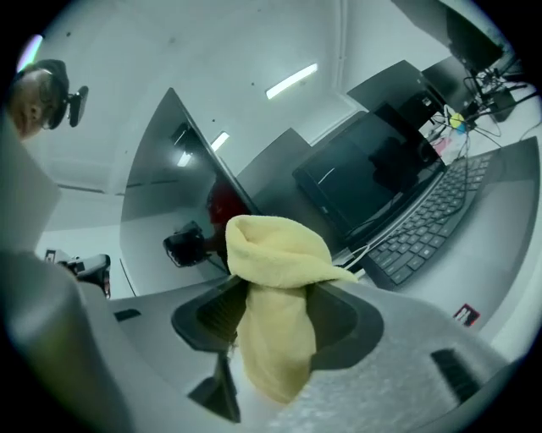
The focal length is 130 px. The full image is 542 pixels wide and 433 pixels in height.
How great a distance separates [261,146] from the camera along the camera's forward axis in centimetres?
354.8

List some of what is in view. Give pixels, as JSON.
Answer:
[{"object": "cloth", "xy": [275, 278]}, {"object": "monitor", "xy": [168, 168]}]

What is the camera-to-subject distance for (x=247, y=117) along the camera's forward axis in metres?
2.58

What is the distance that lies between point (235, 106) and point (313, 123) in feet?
6.52

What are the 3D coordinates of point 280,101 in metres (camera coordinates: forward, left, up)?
(2.525, -0.229, 2.736)

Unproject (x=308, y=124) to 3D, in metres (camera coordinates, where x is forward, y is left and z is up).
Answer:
(2.901, -0.981, 2.324)

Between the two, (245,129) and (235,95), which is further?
(245,129)

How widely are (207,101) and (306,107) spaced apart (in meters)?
2.50

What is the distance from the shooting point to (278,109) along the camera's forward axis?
8.902 feet

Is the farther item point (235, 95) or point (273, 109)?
point (273, 109)

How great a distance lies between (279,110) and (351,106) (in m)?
1.88

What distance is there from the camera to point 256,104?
2.37 meters

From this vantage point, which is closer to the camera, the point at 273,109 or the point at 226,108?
the point at 226,108

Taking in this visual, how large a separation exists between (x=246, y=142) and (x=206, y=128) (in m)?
1.15

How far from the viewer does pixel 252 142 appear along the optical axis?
10.807ft

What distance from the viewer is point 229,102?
2.05 meters

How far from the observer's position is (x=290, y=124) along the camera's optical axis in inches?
120.66

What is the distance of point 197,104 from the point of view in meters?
1.74
